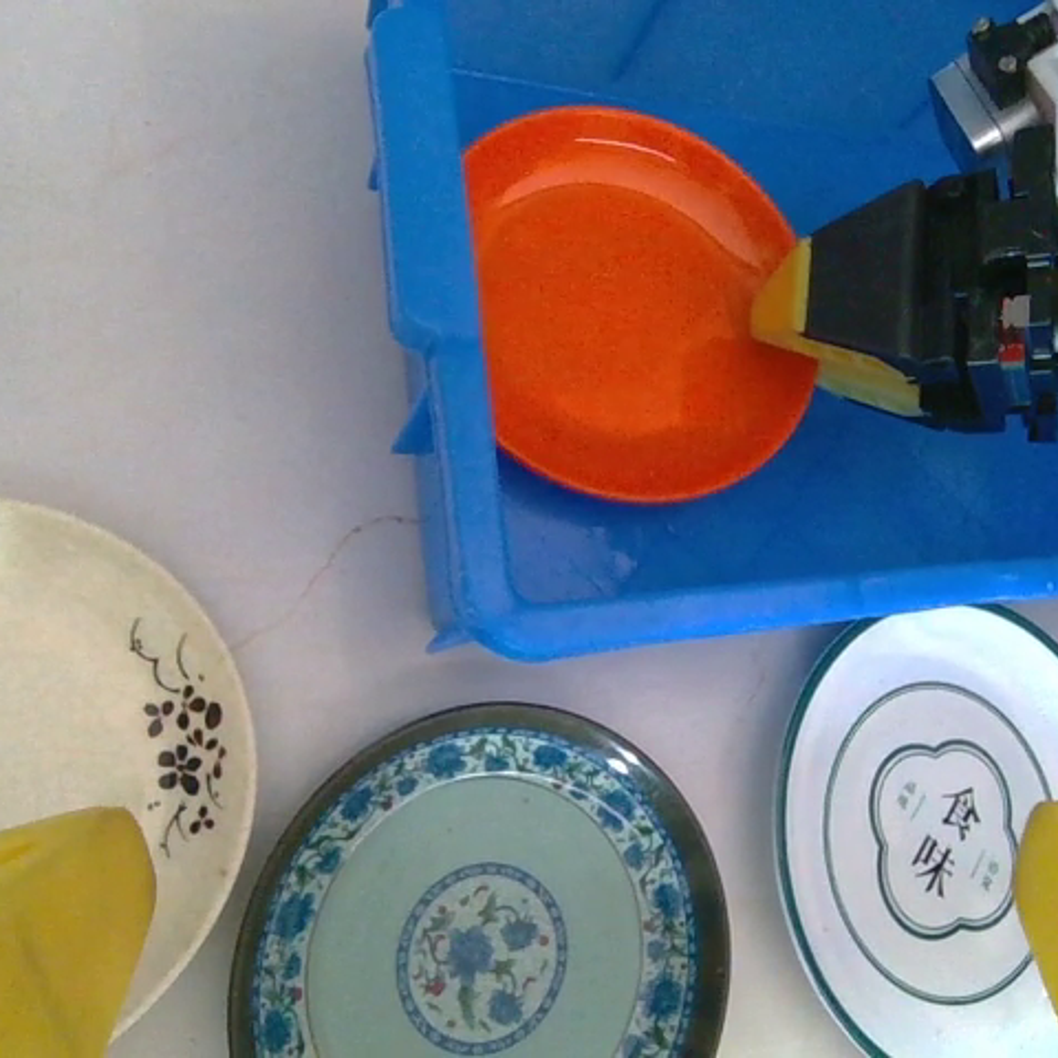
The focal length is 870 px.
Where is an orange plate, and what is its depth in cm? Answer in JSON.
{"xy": [622, 298], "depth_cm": 32.2}
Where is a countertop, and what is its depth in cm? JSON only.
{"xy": [126, 265], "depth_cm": 27.4}
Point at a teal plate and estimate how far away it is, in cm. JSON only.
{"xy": [479, 926], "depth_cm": 26.4}
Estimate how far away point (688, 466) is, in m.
0.31
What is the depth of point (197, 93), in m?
0.29
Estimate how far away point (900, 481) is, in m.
0.37
